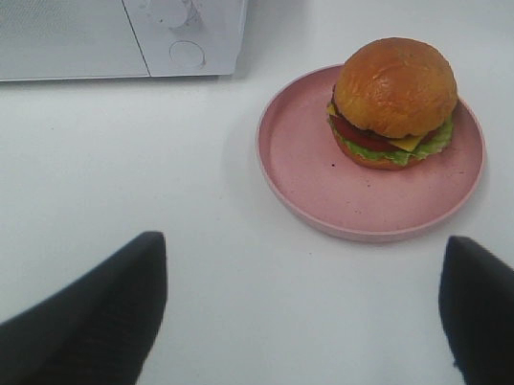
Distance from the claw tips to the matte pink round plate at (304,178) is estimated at 0.320 meters.
